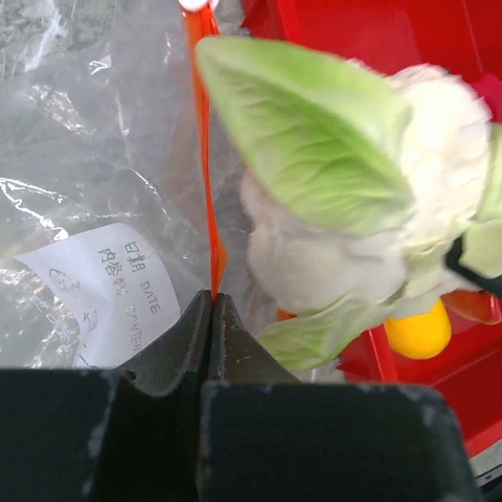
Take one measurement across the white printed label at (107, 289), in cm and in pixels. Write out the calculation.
Physical size ≈ 7.1 cm
Endpoints: (70, 309), (161, 261)
Size in the image = √((161 - 70)² + (309 - 261)²) = 103 px
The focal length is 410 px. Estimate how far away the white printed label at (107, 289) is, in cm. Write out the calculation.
Distance from the camera = focal length · physical size / size in the image = 410 · 7.1 / 103 = 28.3 cm
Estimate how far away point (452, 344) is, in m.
0.392
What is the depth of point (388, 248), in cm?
14.6
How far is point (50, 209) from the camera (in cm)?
28.1
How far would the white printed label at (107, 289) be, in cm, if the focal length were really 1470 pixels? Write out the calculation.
Distance from the camera = focal length · physical size / size in the image = 1470 · 7.1 / 103 = 101.3 cm
